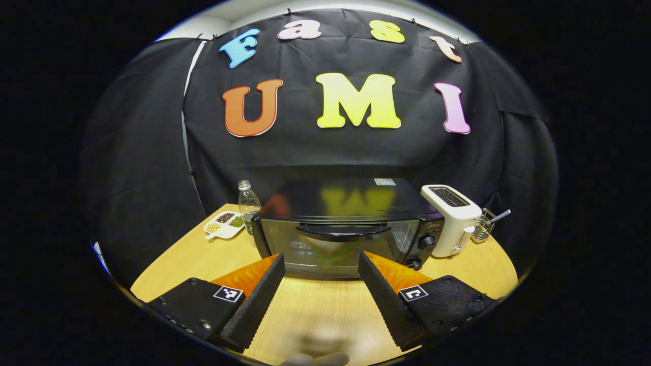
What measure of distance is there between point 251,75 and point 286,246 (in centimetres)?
80.3

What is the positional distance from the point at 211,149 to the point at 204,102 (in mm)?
292

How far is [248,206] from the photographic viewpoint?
377mm

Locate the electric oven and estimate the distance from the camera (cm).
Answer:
(346, 229), 21.5 cm

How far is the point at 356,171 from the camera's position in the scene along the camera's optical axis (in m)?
0.621

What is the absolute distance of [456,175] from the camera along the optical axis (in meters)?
0.561

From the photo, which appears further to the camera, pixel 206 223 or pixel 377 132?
pixel 377 132

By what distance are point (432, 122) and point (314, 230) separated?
698 mm

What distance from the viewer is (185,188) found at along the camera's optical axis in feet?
2.019

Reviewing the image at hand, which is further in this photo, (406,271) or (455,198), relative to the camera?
(455,198)

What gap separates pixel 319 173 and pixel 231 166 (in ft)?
1.361

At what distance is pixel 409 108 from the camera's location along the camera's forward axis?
544mm

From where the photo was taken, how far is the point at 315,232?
213 millimetres

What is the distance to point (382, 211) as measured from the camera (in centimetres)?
23.8

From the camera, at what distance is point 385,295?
0.073 m

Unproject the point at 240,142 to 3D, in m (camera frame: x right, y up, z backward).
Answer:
(-0.366, 0.221, -0.625)

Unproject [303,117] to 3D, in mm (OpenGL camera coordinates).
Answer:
(-80, 316, -593)

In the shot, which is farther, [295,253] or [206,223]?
[206,223]
